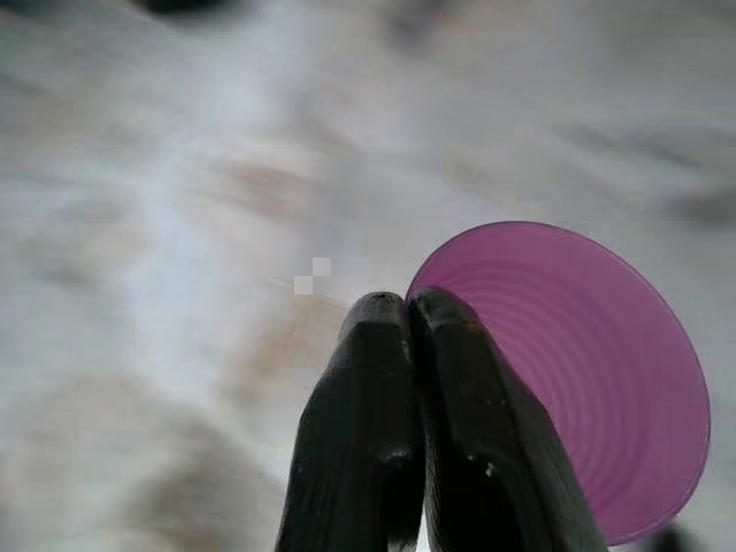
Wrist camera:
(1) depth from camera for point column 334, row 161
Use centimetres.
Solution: 100.5
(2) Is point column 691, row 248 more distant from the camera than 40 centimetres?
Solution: yes
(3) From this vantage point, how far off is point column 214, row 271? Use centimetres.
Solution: 103.7
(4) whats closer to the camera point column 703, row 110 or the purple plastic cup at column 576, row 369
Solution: purple plastic cup at column 576, row 369
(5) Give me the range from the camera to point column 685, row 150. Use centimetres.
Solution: 80.2
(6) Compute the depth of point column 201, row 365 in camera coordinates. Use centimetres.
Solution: 96.1
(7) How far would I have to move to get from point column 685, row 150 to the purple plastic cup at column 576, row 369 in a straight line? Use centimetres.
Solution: 85.9
